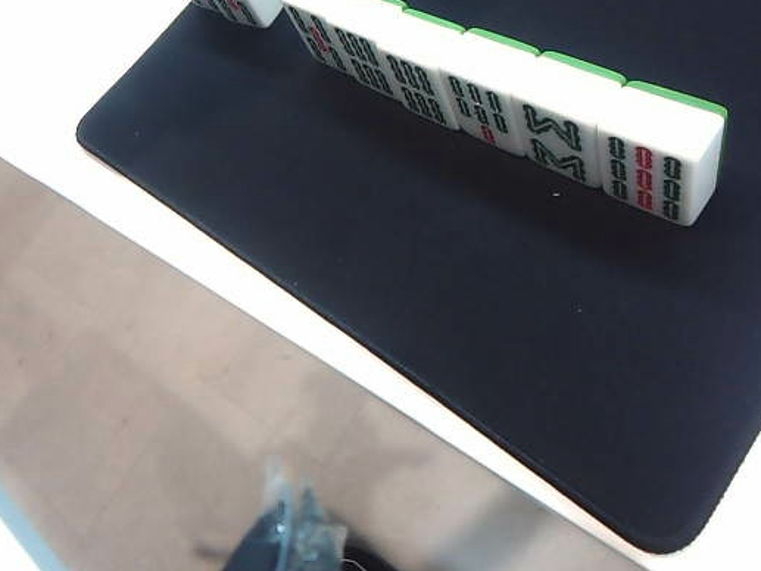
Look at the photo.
Operator: How wide is the tile at pixel <661, 136>, so I know how far to open the claw in inches? Tell me briefly.
Robot: The breadth of the tile at pixel <661, 136> is about 1.5 inches.
